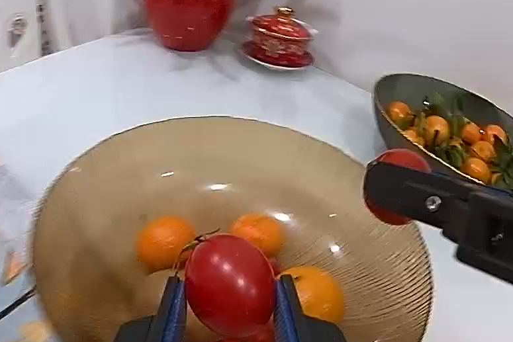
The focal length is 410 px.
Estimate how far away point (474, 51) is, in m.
0.496
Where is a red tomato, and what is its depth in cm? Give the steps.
Position in the image: (228, 285)
Edges: (230, 234), (230, 337)
Size in the image = 337 - 234 = 103 px
Real size ≈ 3.0 cm
Distance from the camera = focal length * real size / size in the image = 410 * 3.0 / 103 = 11.9 cm
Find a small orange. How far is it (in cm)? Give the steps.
Position in the image: (162, 240)
Edges: (144, 265), (180, 217)
Size in the image = sqrt((180 - 144)^2 + (265 - 217)^2) = 60 px
Real size ≈ 4.4 cm
Distance from the camera = focal length * real size / size in the image = 410 * 4.4 / 60 = 30.1 cm
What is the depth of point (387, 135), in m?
0.426
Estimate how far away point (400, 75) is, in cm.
51.4
